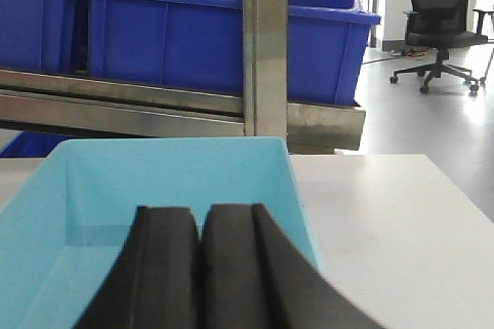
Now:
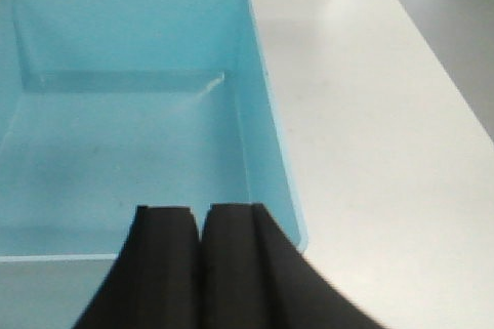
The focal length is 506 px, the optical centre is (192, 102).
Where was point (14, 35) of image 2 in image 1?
[65, 188]
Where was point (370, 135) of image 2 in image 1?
[425, 287]
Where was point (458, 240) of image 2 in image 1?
out of view
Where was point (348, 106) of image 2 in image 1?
[397, 258]
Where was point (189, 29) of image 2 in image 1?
[228, 181]
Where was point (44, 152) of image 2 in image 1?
[84, 301]
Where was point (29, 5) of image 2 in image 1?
[81, 160]
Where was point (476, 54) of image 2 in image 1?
out of view
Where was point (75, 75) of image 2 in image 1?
[118, 229]
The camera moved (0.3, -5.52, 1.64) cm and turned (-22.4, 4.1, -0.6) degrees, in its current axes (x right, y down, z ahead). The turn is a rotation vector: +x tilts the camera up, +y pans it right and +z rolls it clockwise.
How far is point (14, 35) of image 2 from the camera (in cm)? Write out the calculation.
Match in image 1: (65, 188)
Lens distortion: small
Corrected for the turn = (65, 188) rotated by (22.4, -4.1, 0.6) degrees = (24, -15)
Parallax in y = -15 - 35 = -50 px
Pixels from centre = -15 - 102 = -117 px
Depth = (focal length * move down - pixels from centre * move ahead) / parallax = (506 * (-5.52) - (-117) * 1.64) / (-50) = (-2793.12 - (-191.88)) / (-50) = -2601.24 / (-50) = 52.0 cm
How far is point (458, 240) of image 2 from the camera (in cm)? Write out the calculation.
Match in image 1: out of view, so can't triangulate
Depth ~ 40.0 cm
